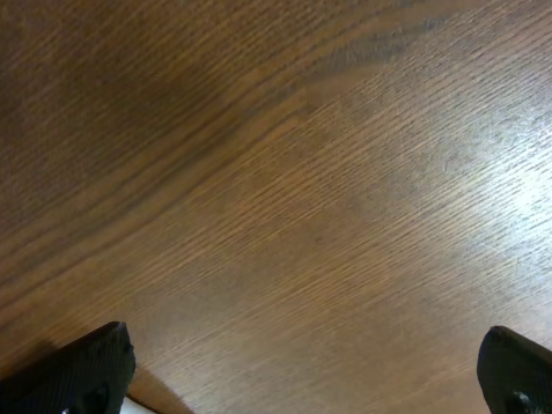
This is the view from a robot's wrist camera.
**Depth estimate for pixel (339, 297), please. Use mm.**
The range from the camera to pixel (339, 297) is 197mm.

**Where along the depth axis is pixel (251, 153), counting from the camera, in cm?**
The z-distance from the camera to pixel (251, 153) is 16.9cm.

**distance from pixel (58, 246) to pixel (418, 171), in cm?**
The distance separating pixel (58, 246) and pixel (418, 171) is roughly 17.6cm.

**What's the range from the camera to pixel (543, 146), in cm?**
The depth of pixel (543, 146) is 16.2cm.

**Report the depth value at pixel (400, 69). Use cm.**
Pixel (400, 69) lies at roughly 15.3cm from the camera.

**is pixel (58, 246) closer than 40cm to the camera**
Yep

